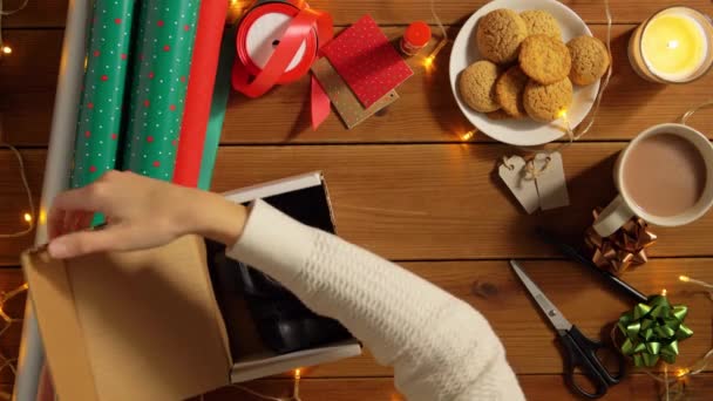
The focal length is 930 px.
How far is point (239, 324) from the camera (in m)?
0.916
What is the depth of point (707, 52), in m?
0.938
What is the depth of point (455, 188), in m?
0.952
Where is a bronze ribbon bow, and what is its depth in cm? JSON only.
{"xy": [620, 245], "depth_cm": 92.1}
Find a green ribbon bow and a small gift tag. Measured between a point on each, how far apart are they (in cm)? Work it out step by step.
Green ribbon bow: at (653, 331), depth ≈ 93.0 cm
Small gift tag: at (520, 183), depth ≈ 94.5 cm
Gap across the image ≈ 19.8 cm
Depth gap = 94.5 − 93.0 = 1.5 cm
Straight-line distance = √(gap across the image² + depth gap²) = √(19.8² + 1.5²) = 19.9 cm
